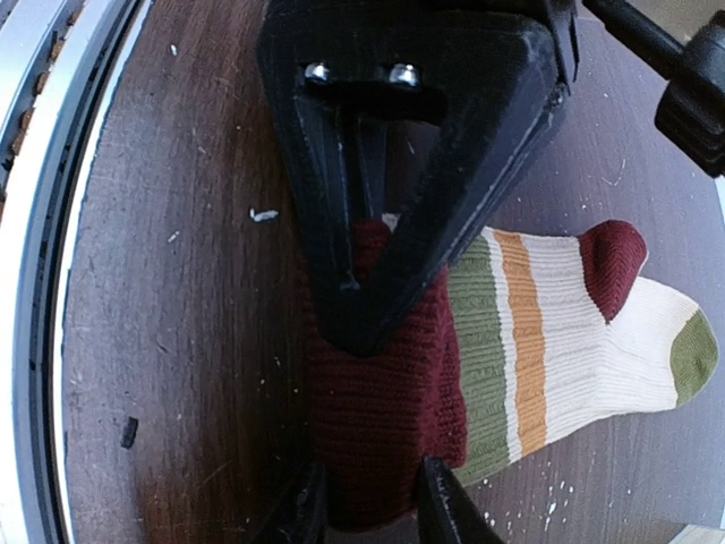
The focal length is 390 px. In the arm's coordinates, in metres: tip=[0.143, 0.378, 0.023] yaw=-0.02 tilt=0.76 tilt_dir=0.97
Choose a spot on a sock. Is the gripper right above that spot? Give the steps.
Sock: pixel (572, 340)
Spot straight below the gripper: (374, 475)
Gap right in the image ≈ 0.096 m
Gap up in the image ≈ 0.033 m
Image right, in the arm's axes = (cos(yaw), sin(yaw)) = (cos(-0.02), sin(-0.02)) = (1.000, -0.020)
Image up, in the arm's axes = (-sin(yaw), cos(yaw)) = (0.020, 1.000)
Move = gap right * image right + gap up * image up = 0.096 * (1.000, -0.020) + 0.033 * (0.020, 1.000) = (0.097, 0.031) m
Goal = tip + move = (0.143, 0.378) + (0.097, 0.031) = (0.240, 0.409) m
Distance to move = sqrt(0.097^2 + 0.031^2) = 0.102 m
Lined up (within 0.02 m)? 0.102 >= 0.02, so no
